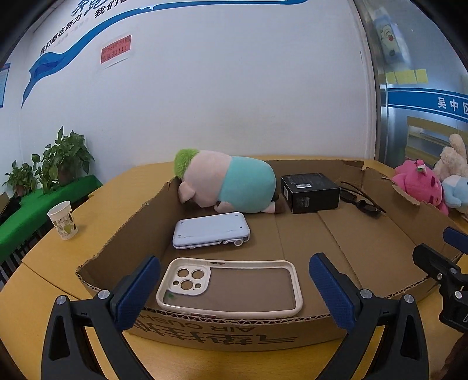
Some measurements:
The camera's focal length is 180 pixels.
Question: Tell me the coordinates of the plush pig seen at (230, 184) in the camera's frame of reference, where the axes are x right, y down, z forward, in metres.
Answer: (-0.006, -0.030, 0.287)

